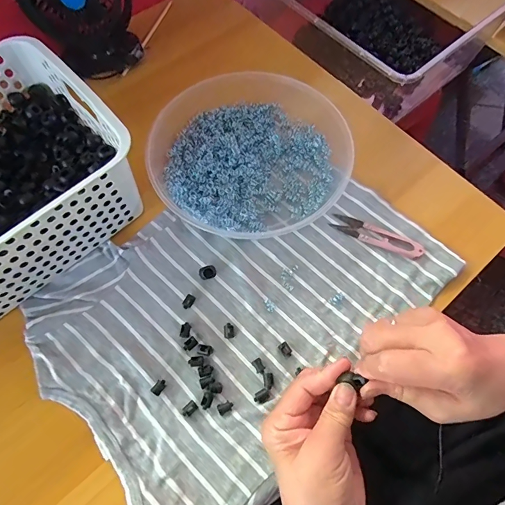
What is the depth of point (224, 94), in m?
0.406
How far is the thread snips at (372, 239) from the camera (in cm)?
40.5
